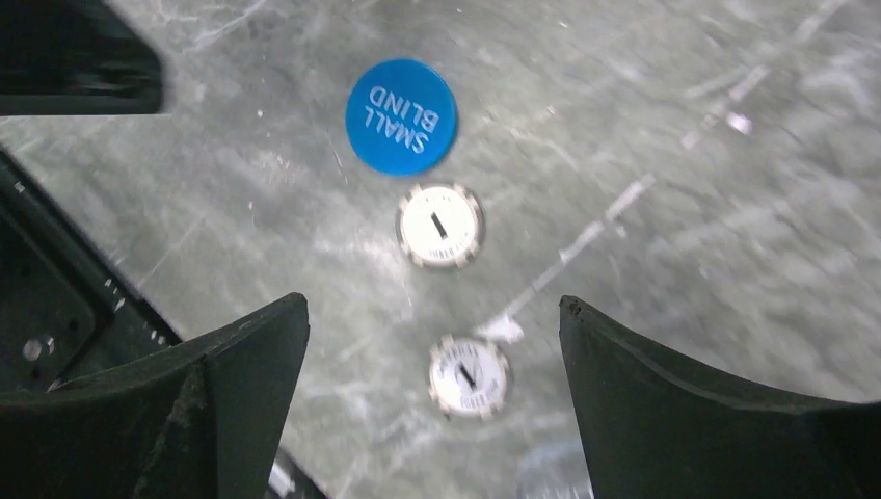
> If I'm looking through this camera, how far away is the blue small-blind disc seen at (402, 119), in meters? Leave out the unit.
0.196
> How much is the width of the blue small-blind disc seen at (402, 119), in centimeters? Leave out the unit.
5.0
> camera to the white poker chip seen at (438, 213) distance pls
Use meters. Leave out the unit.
0.201
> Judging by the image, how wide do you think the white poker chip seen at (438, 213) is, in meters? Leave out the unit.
0.039
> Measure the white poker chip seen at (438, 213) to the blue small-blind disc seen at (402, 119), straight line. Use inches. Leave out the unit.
1.7
